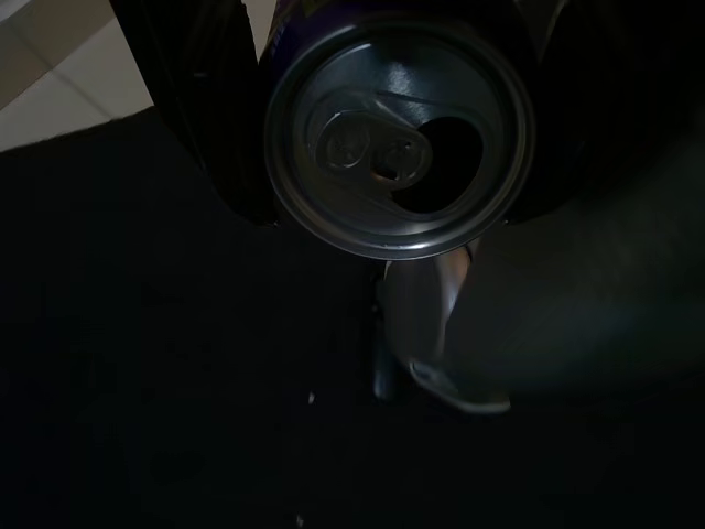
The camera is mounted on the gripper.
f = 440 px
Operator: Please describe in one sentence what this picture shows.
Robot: In a dimly lit scene, an opened drink can is positioned between the dark jaws of a gripper above a black surface, with a partly obscured shiny object and a blurred grey-green shape nearby.
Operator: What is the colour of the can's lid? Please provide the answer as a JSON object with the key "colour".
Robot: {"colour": "silver"}
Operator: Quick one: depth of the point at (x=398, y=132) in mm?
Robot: about 77 millimetres
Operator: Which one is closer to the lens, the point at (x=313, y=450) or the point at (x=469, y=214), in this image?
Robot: the point at (x=469, y=214)
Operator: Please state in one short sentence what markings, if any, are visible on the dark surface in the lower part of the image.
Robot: The dark surface bears a few small, pale specks.
